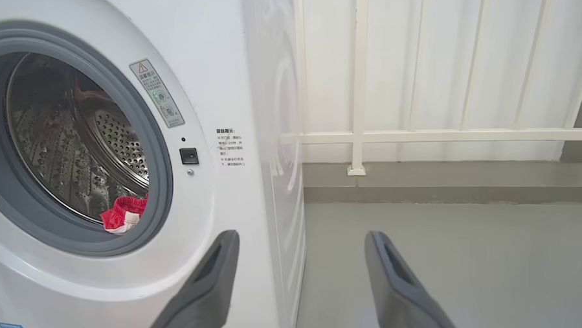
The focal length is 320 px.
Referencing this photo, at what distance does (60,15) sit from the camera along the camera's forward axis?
337 mm

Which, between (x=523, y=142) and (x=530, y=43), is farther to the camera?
(x=523, y=142)

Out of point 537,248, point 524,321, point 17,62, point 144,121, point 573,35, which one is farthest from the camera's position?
point 573,35

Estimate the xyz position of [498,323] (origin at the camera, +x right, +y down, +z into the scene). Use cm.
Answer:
(41.2, 31.7, 59.7)

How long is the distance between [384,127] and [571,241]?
0.613 metres

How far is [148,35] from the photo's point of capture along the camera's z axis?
12.56 inches

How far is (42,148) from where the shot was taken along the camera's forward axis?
0.557 metres

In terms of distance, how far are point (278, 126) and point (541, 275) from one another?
72.7 cm

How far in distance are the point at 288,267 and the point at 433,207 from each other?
0.671 metres

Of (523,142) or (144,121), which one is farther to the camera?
(523,142)

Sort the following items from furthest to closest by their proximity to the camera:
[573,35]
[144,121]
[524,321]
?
[573,35]
[524,321]
[144,121]

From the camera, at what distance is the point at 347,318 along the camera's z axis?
63.8 centimetres

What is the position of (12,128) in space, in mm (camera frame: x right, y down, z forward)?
(-434, -56, 484)

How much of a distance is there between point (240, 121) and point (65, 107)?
51.6 cm

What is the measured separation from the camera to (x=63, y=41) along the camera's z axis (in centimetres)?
34.7

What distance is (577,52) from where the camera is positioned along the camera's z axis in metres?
0.950

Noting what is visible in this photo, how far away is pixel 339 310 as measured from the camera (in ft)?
2.157

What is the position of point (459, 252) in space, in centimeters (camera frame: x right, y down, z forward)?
(43.7, 22.9, 80.2)

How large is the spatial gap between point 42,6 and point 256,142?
10.56 inches

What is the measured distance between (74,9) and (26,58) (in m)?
0.185

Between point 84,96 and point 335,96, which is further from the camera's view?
point 335,96

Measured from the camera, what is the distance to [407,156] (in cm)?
118.4

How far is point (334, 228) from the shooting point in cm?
93.2
